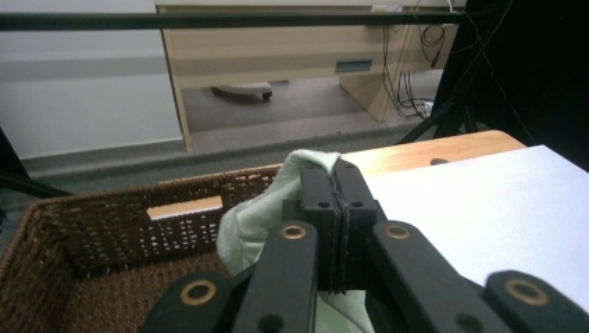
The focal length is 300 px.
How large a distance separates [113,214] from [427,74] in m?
2.565

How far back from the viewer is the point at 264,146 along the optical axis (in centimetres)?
161.8

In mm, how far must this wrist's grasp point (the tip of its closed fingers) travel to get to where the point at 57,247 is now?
322

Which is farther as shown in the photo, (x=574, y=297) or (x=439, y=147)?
(x=439, y=147)

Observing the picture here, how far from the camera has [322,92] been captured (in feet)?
7.127

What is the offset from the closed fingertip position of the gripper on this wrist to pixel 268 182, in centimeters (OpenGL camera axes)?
(-4.0, -1.1, -23.8)

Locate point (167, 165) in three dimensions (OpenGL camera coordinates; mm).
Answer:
(-609, 4, -1435)

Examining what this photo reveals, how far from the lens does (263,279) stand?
56mm

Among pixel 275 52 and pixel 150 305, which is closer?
pixel 150 305

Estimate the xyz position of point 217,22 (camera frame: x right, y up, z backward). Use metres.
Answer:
(-0.250, 0.463, -0.965)

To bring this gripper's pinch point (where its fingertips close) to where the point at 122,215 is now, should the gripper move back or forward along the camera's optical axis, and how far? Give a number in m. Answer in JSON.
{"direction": "forward", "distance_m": 0.203}

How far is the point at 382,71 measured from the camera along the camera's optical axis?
5.585 feet

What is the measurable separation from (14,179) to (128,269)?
1.027 m

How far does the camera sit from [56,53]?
1.103 meters

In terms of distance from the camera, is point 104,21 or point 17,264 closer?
point 17,264

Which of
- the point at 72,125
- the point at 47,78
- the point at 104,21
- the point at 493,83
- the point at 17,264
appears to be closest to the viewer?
the point at 17,264

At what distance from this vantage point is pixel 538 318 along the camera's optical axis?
0.158ft

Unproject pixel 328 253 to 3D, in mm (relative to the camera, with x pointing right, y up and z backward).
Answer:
(9, -24, -82)

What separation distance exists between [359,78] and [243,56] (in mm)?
931

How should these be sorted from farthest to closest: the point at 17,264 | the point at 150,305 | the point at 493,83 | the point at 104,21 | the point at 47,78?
the point at 493,83 > the point at 47,78 > the point at 104,21 > the point at 150,305 > the point at 17,264

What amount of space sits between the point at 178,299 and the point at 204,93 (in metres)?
2.118

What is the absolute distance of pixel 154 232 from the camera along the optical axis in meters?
0.345

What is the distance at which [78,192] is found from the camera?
1.268 metres

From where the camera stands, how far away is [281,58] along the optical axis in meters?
1.455

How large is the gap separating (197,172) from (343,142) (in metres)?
0.804

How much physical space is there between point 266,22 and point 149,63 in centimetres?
55.0

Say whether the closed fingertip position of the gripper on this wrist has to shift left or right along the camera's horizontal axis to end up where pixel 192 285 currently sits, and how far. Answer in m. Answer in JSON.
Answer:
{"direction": "left", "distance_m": 0.029}
